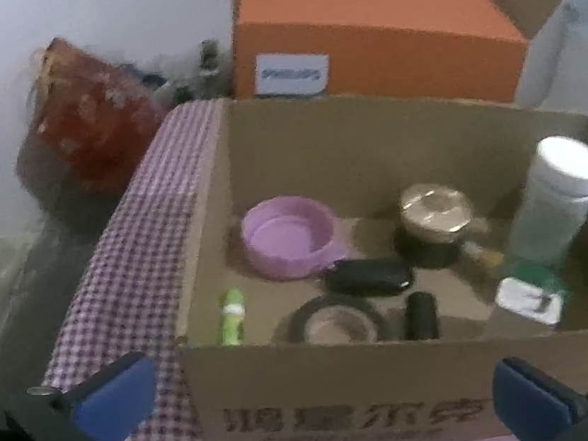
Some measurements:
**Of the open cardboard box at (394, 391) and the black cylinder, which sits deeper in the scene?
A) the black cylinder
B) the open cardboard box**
A)

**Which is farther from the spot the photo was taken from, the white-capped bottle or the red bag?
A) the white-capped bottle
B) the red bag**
B)

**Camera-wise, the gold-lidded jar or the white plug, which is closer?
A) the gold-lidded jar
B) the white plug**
B)

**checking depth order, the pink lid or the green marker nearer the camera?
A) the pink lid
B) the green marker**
B)

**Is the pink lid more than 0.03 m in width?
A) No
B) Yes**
B)

